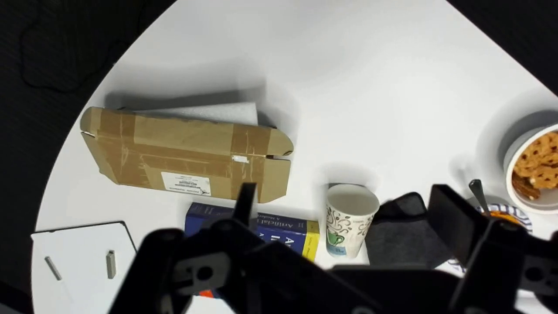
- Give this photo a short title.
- Gripper above a cluttered white table
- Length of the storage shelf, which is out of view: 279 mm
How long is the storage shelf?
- 279 mm
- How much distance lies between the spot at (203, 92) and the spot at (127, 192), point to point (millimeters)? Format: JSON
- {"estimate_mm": 252}
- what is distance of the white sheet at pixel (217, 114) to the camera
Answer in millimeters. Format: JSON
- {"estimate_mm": 460}
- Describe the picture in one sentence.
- A black robot gripper is over a white table with a taped cardboard box, a blue book, a patterned paper cup, a dark cloth-like item and a white bowl of cookies or crackers.
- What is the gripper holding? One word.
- Nothing
